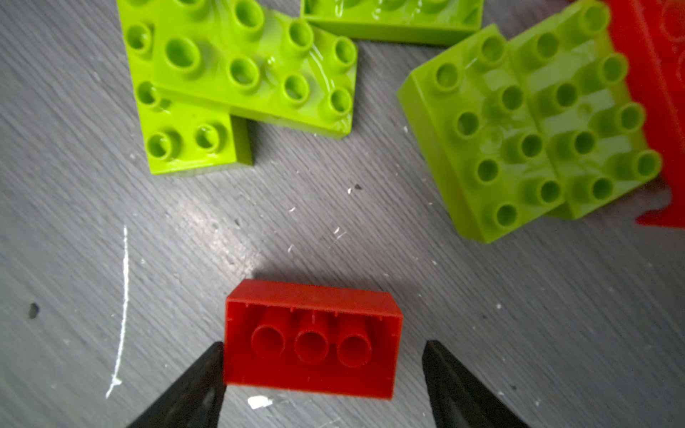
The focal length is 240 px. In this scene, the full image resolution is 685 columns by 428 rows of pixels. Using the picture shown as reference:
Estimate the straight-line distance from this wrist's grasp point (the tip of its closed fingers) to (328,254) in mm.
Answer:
36

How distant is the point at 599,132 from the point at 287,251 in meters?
0.122

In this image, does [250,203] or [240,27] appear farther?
[250,203]

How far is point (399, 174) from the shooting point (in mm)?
101

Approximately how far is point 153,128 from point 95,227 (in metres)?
0.059

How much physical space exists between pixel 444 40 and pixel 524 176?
56mm

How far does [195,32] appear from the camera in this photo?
71mm

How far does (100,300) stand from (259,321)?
8.1 cm

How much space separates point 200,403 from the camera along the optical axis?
0.242 ft

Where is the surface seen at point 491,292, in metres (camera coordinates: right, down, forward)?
(0.074, 0.032, 0.107)

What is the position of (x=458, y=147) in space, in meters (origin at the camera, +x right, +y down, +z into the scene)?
(0.045, -0.022, 0.083)

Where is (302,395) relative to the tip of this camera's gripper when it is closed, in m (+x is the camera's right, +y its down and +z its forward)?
(-0.011, 0.030, 0.020)

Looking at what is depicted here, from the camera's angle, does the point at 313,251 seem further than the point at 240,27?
Yes

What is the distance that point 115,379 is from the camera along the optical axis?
0.115m

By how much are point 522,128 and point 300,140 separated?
0.266 feet

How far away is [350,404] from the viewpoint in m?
0.115

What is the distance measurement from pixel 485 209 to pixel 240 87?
0.294 ft

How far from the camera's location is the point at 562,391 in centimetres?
11.3

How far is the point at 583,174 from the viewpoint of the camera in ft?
0.275

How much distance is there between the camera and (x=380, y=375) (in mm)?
91

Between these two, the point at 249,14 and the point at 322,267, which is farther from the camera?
the point at 322,267

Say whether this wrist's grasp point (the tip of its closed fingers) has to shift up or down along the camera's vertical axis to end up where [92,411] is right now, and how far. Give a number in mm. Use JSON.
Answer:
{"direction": "down", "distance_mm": 39}

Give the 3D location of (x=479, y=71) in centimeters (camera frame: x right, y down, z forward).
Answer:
(5.1, -4.6, 8.1)

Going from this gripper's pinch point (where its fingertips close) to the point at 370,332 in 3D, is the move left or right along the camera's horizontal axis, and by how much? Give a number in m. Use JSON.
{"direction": "right", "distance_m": 0.018}

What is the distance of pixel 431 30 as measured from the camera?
0.087m
